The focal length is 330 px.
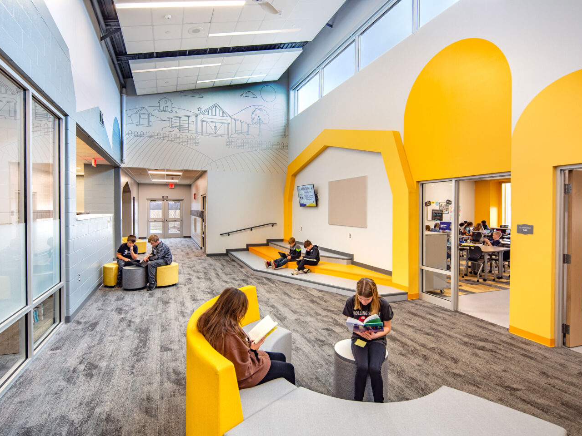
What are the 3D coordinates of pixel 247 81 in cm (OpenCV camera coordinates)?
(-142, -448, 1063)

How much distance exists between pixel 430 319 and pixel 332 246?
4.15 metres

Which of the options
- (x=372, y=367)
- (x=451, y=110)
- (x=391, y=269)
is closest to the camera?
(x=372, y=367)

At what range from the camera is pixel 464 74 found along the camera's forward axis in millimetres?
4807

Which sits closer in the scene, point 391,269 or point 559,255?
point 559,255

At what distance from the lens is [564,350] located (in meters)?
3.65

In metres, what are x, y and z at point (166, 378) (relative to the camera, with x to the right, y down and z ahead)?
(-1.16, 1.49, 3.01)

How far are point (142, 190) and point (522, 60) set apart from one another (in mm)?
15930

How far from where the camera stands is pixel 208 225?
35.4 feet

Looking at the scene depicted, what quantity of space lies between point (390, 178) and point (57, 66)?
17.7 feet

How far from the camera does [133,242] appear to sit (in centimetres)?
673

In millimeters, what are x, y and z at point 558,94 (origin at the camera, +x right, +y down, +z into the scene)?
(2982, -1382, 3661)

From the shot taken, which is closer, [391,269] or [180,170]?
[391,269]

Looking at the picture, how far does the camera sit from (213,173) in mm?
10764

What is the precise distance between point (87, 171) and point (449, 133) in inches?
373

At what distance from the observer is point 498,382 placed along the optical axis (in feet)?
9.70

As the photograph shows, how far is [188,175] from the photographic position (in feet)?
41.4

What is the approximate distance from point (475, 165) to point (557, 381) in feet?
9.28

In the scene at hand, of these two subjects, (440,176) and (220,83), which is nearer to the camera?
(440,176)

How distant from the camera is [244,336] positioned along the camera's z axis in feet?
7.09

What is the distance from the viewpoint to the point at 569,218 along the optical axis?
3739 mm

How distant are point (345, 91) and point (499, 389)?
6763mm

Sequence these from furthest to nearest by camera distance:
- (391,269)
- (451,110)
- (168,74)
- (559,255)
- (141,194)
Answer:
(141,194)
(168,74)
(391,269)
(451,110)
(559,255)
